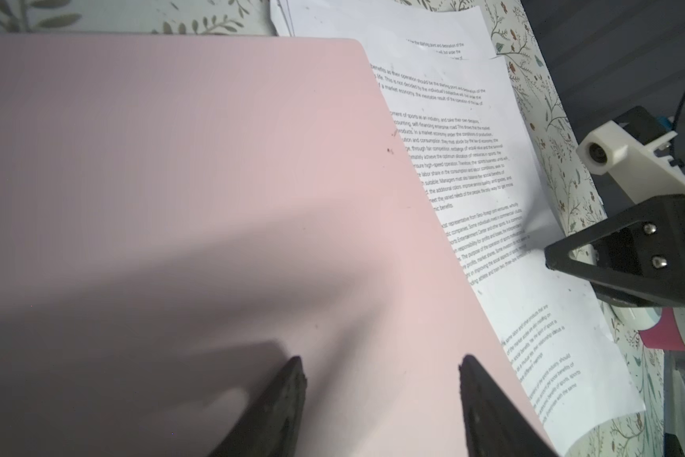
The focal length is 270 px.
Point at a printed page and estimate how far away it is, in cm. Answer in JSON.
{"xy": [450, 100], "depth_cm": 21.8}
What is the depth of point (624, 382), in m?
0.30
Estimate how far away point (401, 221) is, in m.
0.15
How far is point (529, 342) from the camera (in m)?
0.20
